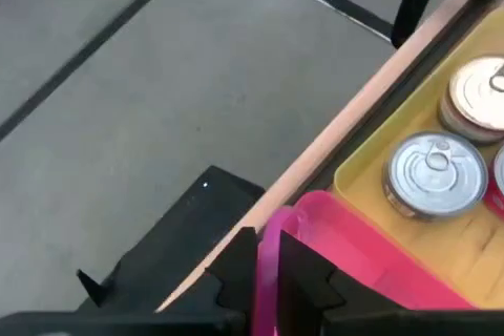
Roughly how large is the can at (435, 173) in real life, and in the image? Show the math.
Actual size ≈ 8.4 cm
Edge pixels: (435, 132), (435, 218)
Size in pixels = 218 − 132 = 86 px
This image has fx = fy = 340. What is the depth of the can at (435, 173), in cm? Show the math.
Distance from the camera = focal length × actual size / size in pixels = 340 × 8.4 / 86 = 33.2 cm
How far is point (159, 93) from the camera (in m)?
1.589
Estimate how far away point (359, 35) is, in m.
1.487
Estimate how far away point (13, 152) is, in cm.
164.5
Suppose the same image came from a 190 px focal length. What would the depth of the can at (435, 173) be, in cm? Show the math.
Distance from the camera = focal length × actual size / size in pixels = 190 × 8.4 / 86 = 18.6 cm
